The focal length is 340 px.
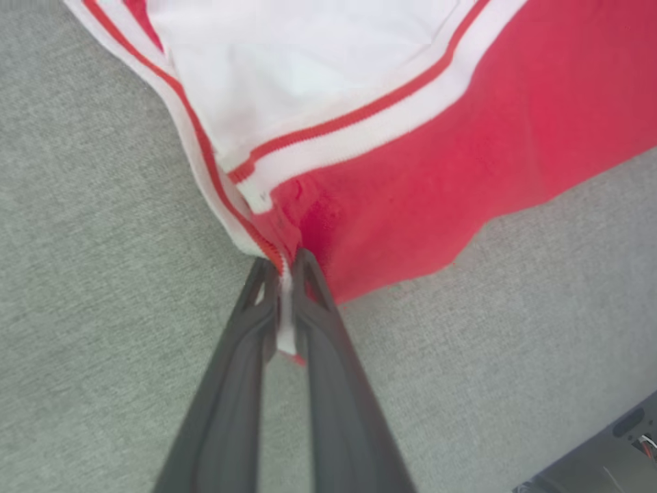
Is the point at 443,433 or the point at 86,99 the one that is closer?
the point at 86,99

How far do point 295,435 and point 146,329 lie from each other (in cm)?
7.2

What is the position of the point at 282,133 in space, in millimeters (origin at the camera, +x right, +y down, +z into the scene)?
(-16, -40, 116)

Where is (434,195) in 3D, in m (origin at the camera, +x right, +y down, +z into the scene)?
(0.040, -0.020, 0.132)

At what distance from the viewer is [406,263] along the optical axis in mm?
135

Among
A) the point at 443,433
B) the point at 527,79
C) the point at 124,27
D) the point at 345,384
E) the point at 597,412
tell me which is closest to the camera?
the point at 345,384

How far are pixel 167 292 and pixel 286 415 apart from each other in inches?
2.65

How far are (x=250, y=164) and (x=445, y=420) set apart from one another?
0.461ft

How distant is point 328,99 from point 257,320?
0.082 meters

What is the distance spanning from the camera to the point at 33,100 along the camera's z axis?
0.325 ft

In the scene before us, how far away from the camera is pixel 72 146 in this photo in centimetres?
10.3

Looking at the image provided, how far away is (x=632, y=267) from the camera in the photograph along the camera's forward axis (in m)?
0.167

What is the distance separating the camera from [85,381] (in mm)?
112

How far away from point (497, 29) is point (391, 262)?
0.099 metres

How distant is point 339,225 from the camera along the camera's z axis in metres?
0.123

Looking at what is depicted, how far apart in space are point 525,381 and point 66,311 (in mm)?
196

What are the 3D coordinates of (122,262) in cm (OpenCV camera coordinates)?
(-7.2, 0.6, 11.0)

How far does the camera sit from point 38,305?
105 mm

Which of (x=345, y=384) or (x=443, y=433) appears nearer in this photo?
(x=345, y=384)

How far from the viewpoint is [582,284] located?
0.161 metres

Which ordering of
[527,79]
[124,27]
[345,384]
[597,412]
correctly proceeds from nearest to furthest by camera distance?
[345,384] → [124,27] → [527,79] → [597,412]

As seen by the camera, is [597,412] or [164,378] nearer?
[164,378]

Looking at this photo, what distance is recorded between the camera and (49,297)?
0.347 ft
